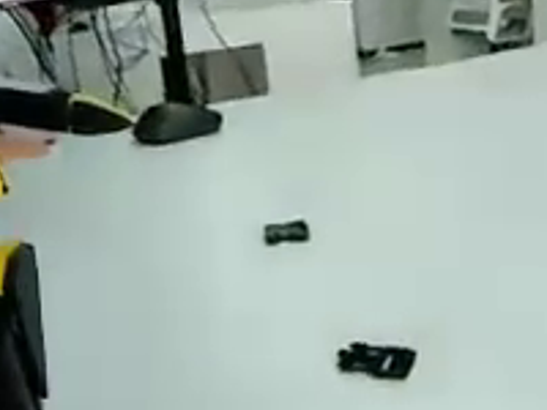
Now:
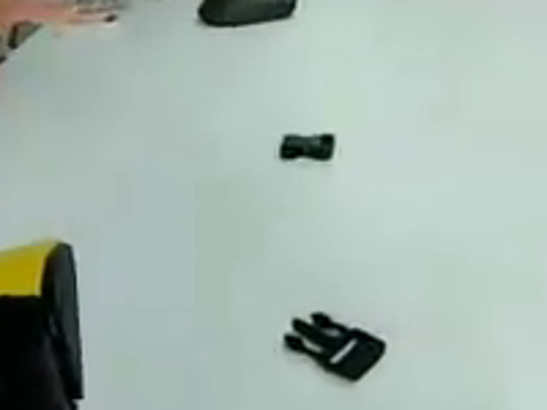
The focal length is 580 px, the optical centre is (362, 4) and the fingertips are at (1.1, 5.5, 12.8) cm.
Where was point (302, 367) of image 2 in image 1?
[353, 381]
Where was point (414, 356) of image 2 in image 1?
[442, 362]
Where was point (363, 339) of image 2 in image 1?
[397, 353]
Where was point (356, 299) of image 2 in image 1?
[376, 331]
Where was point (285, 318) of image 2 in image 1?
[330, 352]
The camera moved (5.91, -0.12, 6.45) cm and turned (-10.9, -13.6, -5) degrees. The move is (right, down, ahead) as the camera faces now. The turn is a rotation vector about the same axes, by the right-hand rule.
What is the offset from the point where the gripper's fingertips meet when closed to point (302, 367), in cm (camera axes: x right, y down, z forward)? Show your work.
Match in image 1: (353, 381)
Lens distortion: significant, but it mostly cancels in the depth
Without the rotation = (353, 381) rotated by (10.9, 13.6, 5) degrees = (461, 248)
Disparity in x = 461 - 302 = 159 px
Pixels from centre = 461 - 362 = 99 px
Depth = (focal length * move right - pixels from centre * move ahead) / disparity = (580 * 5.91 - 99 * 6.45) / 159 = (3427.8 - 638.55) / 159 = 2789.25 / 159 = 17.5 cm
Right of the camera: about -2.1 cm
Down from the camera: about 12.9 cm
From the fingertips = (right, down, depth) - fingertips = (-2.1, 12.9, 17.5) - (1.1, 5.5, 12.8) = (-3.2, 7.4, 4.7) cm
If I closed now, would that point be between the fingertips? no
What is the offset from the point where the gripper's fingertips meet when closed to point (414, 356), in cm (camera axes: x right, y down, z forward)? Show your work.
Match in image 1: (442, 362)
Lens distortion: significant, but it mostly cancels in the depth
Without the rotation = (442, 362) rotated by (10.9, 13.6, 5) degrees = (549, 249)
Disparity in x = 549 - 414 = 135 px
Pixels from centre = 549 - 362 = 187 px
Depth = (focal length * move right - pixels from centre * move ahead) / disparity = (580 * 5.91 - 187 * 6.45) / 135 = (3427.8 - 1206.15) / 135 = 2221.65 / 135 = 16.5 cm
Right of the camera: about 1.7 cm
Down from the camera: about 11.7 cm
From the fingertips = (right, down, depth) - fingertips = (1.7, 11.7, 16.5) - (1.1, 5.5, 12.8) = (0.6, 6.2, 3.7) cm
If I closed now, would that point be between the fingertips? no
